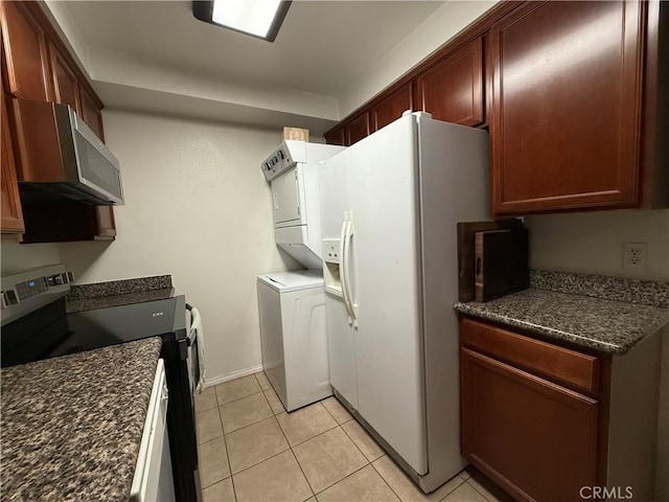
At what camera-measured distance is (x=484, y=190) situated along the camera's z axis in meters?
1.40

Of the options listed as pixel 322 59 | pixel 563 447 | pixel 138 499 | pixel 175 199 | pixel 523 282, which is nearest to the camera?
pixel 138 499

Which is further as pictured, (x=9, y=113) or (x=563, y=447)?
(x=563, y=447)

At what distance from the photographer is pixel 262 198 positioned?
8.38 ft

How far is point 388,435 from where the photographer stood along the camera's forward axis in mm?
1483

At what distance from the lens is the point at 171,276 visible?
2254 millimetres

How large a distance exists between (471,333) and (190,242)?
2.19 metres

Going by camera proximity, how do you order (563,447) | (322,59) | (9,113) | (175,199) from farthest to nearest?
(175,199)
(322,59)
(563,447)
(9,113)

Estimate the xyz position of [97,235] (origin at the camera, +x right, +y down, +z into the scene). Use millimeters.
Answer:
(-1414, -91, 1619)

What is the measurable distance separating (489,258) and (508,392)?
593mm

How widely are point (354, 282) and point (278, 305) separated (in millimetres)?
669

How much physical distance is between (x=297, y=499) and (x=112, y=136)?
8.74 ft

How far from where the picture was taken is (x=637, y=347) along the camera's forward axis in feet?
3.39

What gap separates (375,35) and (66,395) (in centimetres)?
220

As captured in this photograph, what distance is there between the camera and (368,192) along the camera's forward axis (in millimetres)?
1427

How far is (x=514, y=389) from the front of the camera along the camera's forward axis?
1139 millimetres

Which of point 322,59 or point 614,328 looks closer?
point 614,328

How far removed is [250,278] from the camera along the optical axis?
8.30ft

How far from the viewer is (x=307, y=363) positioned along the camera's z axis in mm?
2031

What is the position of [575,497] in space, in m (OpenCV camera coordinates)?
(0.87, 0.89, 0.98)

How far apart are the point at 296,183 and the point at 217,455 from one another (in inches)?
72.5

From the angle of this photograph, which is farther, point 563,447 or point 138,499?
point 563,447

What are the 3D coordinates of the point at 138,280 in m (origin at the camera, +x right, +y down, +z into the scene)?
(-1.55, 0.24, 2.14)
